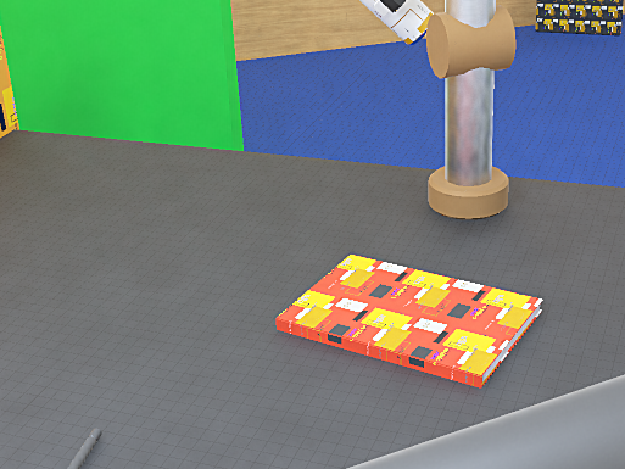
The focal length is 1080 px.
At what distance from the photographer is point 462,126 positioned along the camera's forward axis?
119.3cm

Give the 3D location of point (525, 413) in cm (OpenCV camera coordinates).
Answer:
(4.9, 4.1, 24.7)

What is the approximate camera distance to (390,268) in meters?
1.106

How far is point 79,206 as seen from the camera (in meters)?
1.316

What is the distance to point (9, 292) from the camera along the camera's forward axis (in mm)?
1129

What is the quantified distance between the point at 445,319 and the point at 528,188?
34.0cm

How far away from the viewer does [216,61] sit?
241.6 cm

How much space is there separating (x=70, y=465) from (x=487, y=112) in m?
0.603

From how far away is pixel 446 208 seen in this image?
1.226 metres

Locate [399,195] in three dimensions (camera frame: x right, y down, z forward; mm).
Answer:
(104, -47, 1294)

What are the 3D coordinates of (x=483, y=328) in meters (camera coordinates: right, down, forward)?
(0.157, 0.086, 0.995)

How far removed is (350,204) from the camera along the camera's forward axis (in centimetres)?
128.0

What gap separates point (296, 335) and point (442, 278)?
0.543 feet

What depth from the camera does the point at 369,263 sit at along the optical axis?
3.668ft

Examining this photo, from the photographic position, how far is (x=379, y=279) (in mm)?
1087
